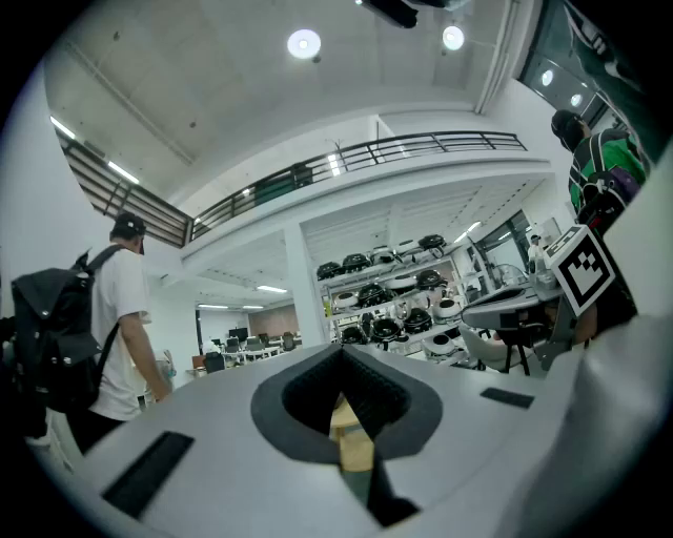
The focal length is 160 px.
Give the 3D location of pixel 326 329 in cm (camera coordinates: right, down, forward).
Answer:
(-12.9, 68.9, 166.2)

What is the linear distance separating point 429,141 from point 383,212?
1.617 meters

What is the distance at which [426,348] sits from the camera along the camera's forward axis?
64.06 inches

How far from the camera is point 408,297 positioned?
1560mm

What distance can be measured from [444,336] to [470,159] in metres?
2.449

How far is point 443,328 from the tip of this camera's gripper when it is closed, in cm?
183.8

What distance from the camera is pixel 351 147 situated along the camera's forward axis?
2.362m

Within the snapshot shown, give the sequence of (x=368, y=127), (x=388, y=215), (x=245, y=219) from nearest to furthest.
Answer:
(x=245, y=219), (x=388, y=215), (x=368, y=127)

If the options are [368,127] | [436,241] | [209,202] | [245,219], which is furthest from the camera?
[209,202]

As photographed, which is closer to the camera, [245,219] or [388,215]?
[245,219]

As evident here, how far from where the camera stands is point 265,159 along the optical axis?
10.672 ft

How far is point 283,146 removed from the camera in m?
3.083

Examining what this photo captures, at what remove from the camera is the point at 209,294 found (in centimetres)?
444.2

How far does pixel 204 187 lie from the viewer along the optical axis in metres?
3.264

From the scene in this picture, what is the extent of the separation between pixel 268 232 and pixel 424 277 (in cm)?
199.2

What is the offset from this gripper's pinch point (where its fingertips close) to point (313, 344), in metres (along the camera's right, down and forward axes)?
(-0.259, 0.747, 1.417)

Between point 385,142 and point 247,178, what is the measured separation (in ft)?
11.480

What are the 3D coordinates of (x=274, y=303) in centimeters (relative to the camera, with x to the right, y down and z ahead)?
(-274.8, 159.4, 652.6)

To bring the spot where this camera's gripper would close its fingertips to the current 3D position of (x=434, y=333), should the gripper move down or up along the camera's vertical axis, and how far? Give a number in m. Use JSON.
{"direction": "down", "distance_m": 0.653}

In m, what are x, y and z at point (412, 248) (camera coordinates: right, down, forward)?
(0.835, -0.203, 1.681)

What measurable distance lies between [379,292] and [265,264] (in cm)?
277.1

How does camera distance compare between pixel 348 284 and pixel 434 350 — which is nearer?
pixel 434 350

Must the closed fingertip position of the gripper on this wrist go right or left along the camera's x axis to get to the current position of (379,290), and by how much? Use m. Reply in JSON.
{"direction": "right", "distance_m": 0.439}

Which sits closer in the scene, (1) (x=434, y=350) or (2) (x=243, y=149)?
(1) (x=434, y=350)

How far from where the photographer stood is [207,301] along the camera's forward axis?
14.133 feet

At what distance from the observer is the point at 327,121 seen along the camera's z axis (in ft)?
8.810

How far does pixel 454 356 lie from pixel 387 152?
302.4 cm
